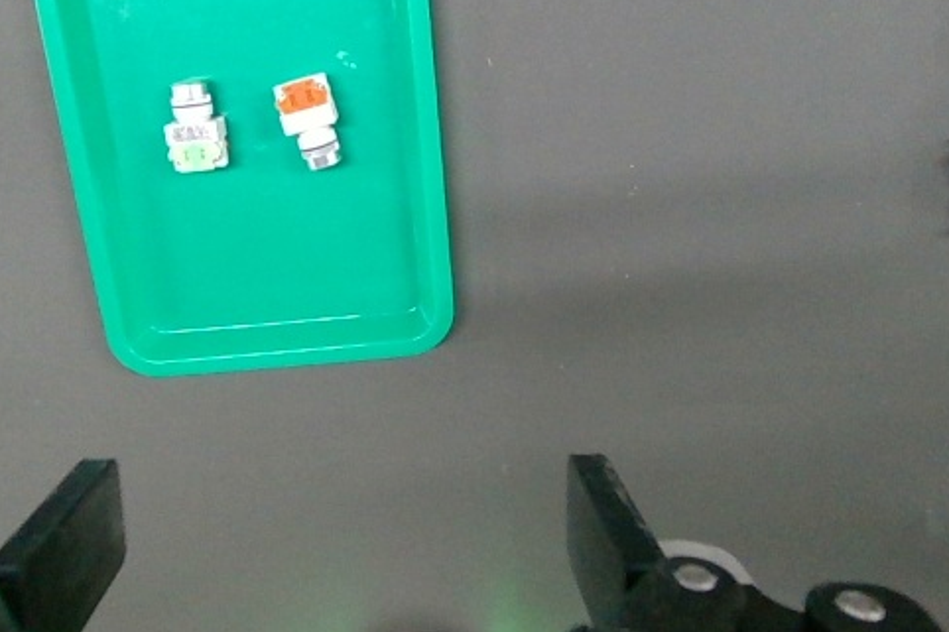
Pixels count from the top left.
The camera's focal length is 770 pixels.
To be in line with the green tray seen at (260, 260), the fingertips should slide 4 inches to the left.
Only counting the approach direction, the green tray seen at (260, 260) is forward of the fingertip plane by 17 inches.
